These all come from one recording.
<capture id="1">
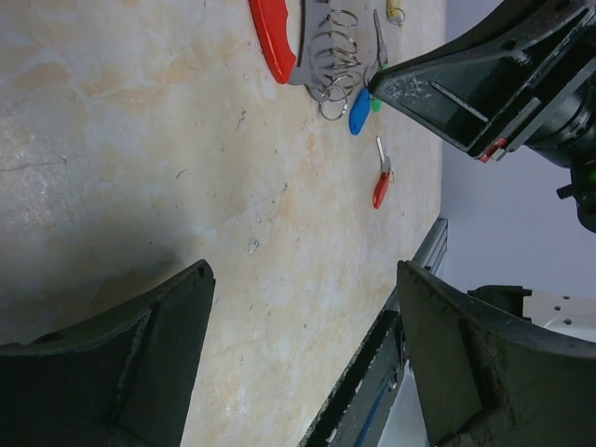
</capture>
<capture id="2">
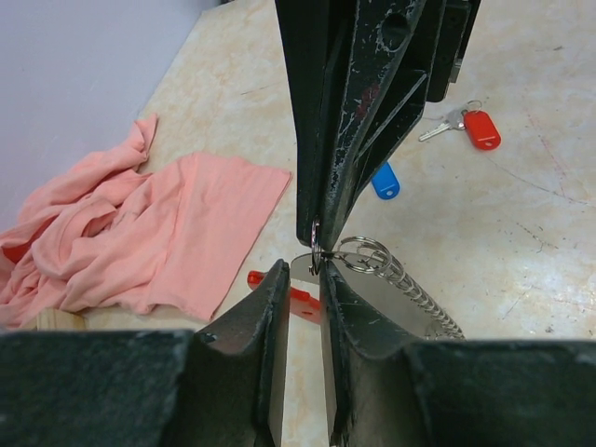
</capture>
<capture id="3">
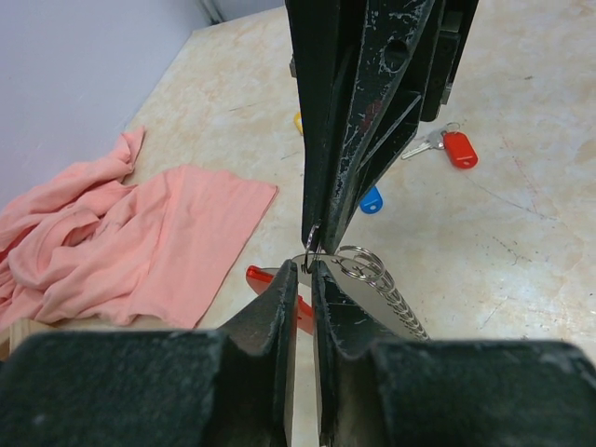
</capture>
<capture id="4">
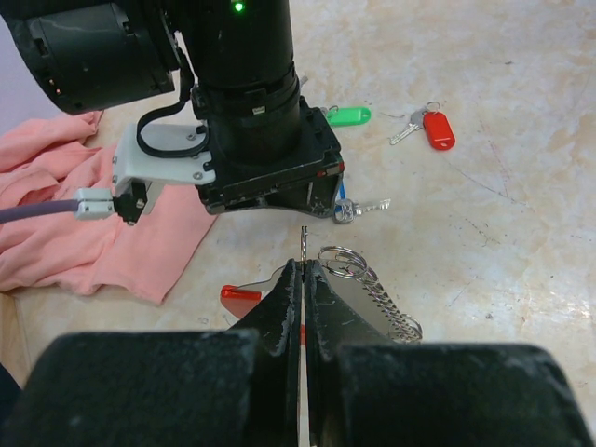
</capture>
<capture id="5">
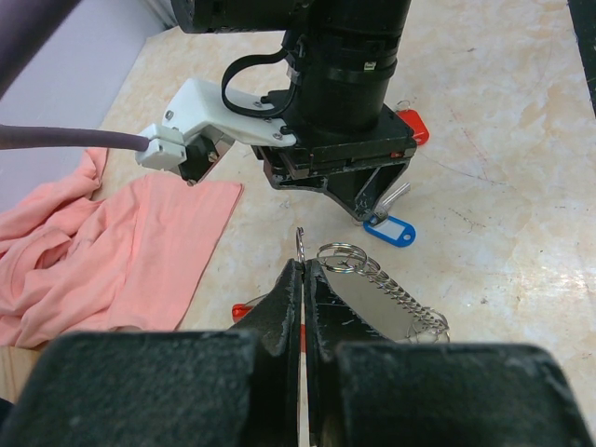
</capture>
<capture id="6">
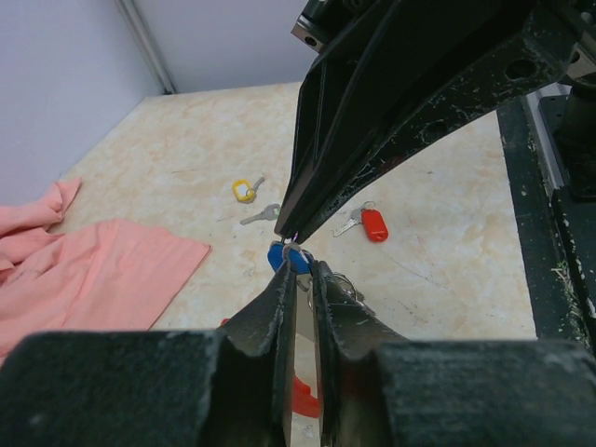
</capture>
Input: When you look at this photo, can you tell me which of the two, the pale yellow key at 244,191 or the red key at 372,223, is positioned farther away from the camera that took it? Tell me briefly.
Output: the pale yellow key
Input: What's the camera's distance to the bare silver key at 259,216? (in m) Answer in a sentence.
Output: That's 0.451 m.
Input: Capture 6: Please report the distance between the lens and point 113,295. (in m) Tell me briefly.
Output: Approximately 0.402 m.
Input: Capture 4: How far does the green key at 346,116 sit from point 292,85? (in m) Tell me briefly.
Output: Close to 0.192 m.
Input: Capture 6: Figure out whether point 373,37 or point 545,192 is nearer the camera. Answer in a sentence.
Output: It looks like point 373,37 is nearer.
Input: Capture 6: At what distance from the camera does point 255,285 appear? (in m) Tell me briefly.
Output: 0.378 m or so.
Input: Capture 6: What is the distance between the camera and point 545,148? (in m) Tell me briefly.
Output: Maybe 0.425 m.
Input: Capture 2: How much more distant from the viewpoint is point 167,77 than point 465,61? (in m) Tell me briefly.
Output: 0.300 m more distance.
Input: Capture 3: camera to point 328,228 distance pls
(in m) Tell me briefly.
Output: Around 0.146 m.
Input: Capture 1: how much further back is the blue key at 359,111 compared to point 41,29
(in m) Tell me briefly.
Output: by 0.200 m
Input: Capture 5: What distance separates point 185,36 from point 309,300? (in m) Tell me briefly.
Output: ~0.724 m
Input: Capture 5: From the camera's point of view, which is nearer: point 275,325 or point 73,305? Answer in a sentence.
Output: It's point 275,325.
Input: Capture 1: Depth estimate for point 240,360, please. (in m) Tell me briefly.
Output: Maybe 0.192 m.
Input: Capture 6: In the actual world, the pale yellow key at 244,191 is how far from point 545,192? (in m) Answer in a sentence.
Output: It comes to 0.360 m.
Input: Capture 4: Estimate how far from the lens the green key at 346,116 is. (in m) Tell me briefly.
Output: 0.385 m or so.
